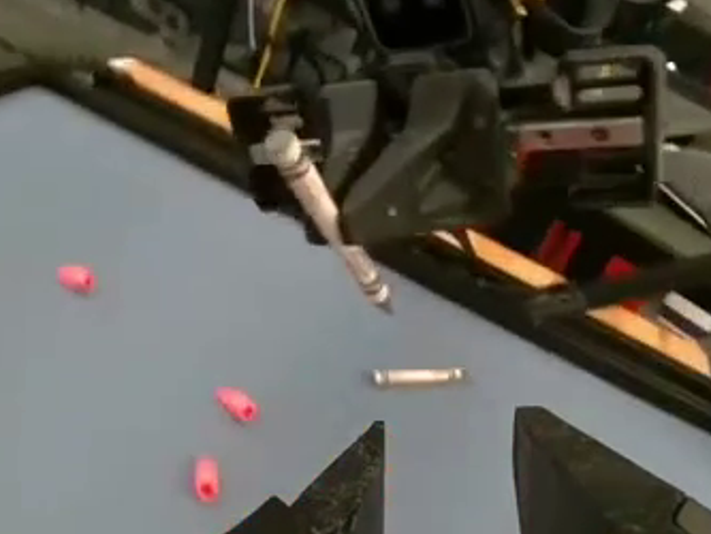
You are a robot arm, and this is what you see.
Operator: What's the depth of the point at <86, 342> in this frame?
a. 16.0 inches b. 8.6 inches
Robot: a
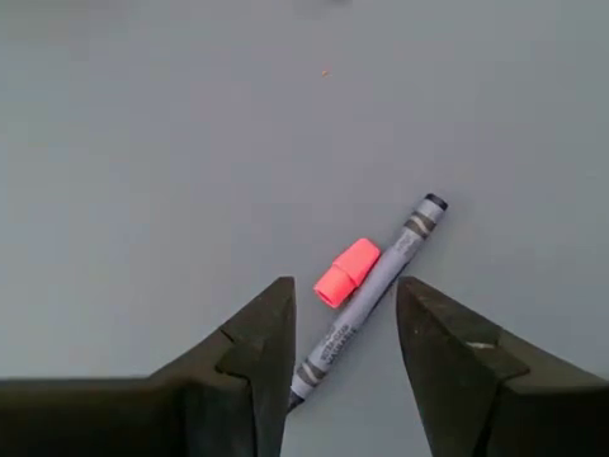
Operator: What's the depth of the point at <274, 405> in this frame?
a. 2.9 inches b. 6.9 inches c. 4.5 inches d. 10.7 inches
Robot: a
